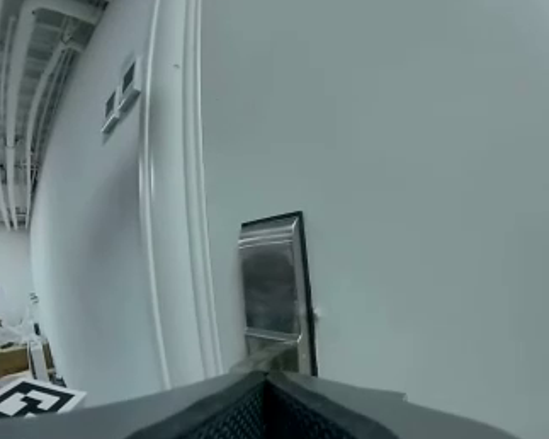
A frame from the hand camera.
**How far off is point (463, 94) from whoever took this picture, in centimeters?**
Approximately 14.1 cm

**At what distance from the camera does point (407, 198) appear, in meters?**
Approximately 0.164 m

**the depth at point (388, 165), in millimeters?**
Approximately 173 mm

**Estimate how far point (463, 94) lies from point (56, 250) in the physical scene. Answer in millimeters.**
Approximately 1625 mm

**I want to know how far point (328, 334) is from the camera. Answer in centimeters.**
Approximately 19.2 cm

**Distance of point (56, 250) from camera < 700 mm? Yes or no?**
No

